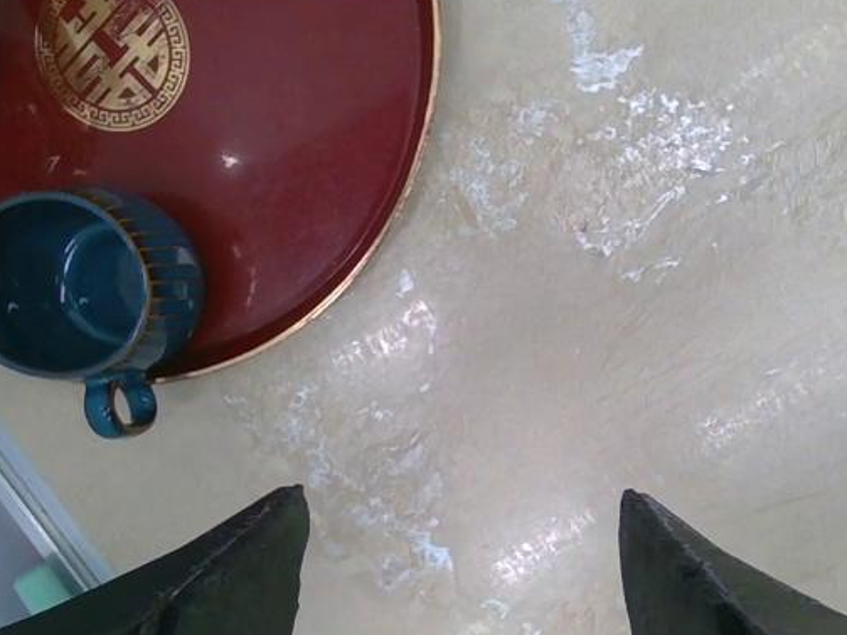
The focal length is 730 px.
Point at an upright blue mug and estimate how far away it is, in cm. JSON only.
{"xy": [71, 298], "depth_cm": 33.6}
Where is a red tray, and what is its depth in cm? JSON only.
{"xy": [334, 229], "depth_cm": 33.8}
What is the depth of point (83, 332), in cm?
33.6
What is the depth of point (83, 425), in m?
0.365
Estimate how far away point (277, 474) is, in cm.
37.0
